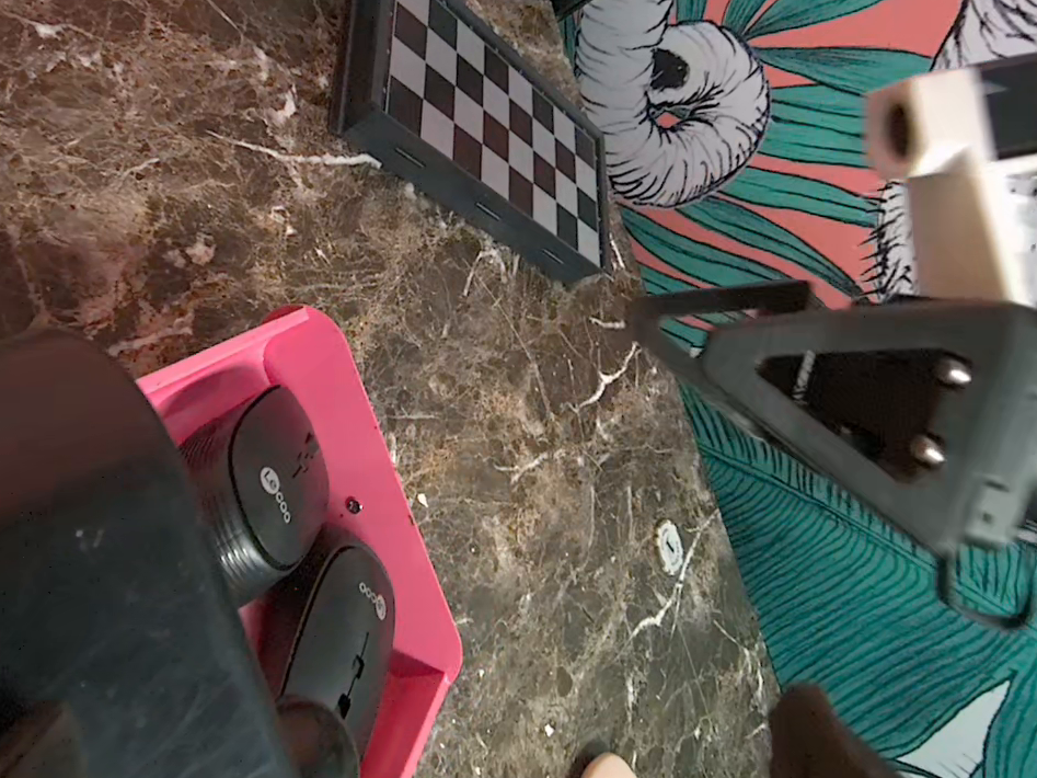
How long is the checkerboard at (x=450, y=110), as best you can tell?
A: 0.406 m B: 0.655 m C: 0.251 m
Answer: C
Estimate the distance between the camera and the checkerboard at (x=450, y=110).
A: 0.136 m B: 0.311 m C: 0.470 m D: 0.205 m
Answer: C
